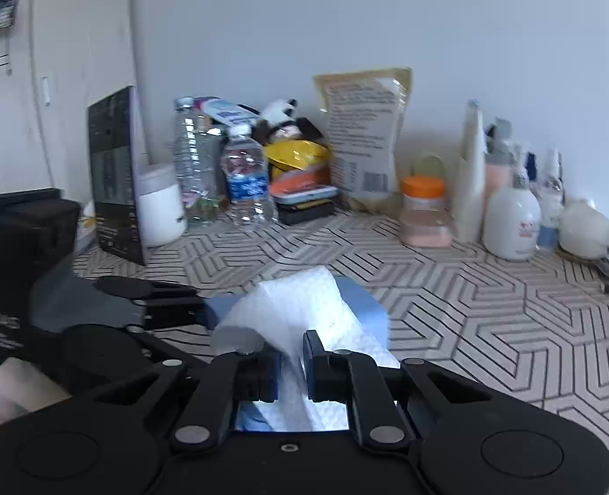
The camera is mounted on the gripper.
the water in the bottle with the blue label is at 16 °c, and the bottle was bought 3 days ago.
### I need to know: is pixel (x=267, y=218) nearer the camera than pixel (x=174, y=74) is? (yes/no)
Yes

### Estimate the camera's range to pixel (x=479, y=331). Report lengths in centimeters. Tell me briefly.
That's 25.1 cm.

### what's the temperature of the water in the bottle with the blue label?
the water in that bottle is at 16 °c.

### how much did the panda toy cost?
i can't tell the price of the panda toy from the photo.

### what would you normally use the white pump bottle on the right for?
dispensing liquid, like soap or lotion

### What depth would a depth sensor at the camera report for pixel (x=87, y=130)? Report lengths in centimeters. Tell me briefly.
Close to 43.1 cm.

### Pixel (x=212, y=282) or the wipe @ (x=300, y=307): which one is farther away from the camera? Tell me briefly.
That would be pixel (x=212, y=282).

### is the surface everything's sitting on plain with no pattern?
no, it has a geometric line pattern

